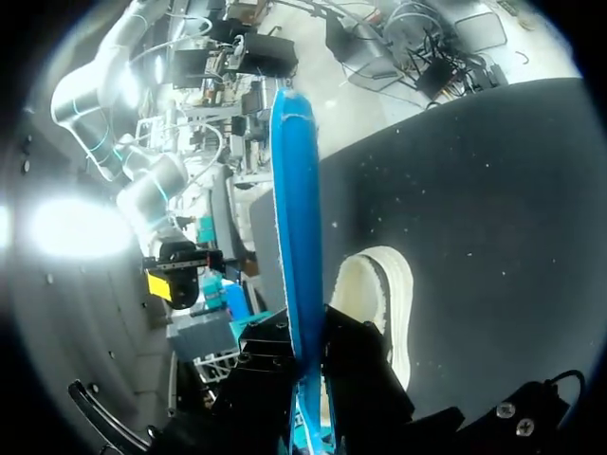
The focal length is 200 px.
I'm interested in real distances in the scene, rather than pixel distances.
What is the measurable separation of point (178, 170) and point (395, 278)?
424mm

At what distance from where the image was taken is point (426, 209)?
0.168 m

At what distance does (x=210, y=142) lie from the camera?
302.1 centimetres

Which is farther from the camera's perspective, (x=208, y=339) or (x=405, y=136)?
(x=208, y=339)

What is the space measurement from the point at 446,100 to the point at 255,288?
1.534 metres

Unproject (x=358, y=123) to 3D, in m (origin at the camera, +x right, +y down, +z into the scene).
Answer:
(0.296, -0.660, 1.048)

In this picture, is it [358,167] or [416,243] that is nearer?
[416,243]

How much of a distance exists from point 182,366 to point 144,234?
18.217 ft

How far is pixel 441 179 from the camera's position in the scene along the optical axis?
148 mm

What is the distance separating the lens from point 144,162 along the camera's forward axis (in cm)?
29.2

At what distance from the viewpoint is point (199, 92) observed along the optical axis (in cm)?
306.0

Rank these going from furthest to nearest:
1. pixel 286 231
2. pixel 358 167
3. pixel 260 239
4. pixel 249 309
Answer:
pixel 249 309 → pixel 260 239 → pixel 358 167 → pixel 286 231

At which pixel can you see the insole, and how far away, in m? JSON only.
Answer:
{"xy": [296, 227], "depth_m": 0.061}

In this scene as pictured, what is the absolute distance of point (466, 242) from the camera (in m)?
0.137

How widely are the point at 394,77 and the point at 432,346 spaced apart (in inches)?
38.80

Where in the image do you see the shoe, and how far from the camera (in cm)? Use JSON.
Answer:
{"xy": [385, 304], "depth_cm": 16.9}

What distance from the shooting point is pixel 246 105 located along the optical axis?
148.9cm

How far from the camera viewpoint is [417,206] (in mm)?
176

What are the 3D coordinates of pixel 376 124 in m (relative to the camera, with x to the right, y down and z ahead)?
(0.364, -0.598, 0.940)
